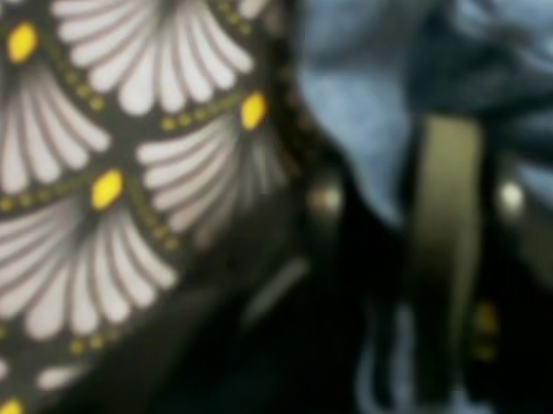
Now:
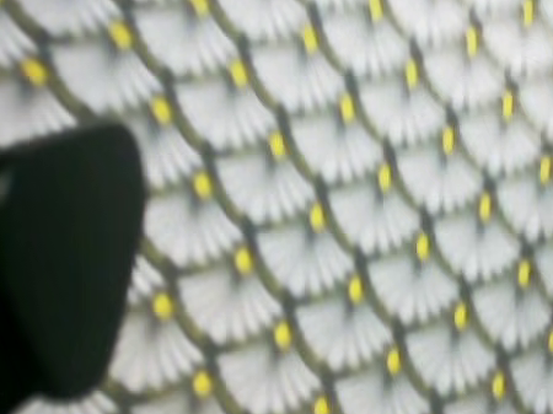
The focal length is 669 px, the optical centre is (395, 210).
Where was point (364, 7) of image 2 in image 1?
out of view
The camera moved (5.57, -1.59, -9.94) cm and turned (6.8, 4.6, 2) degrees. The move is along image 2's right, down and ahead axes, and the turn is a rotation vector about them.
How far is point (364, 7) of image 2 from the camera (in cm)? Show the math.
Match in image 1: out of view, so can't triangulate
Depth: about 23.9 cm
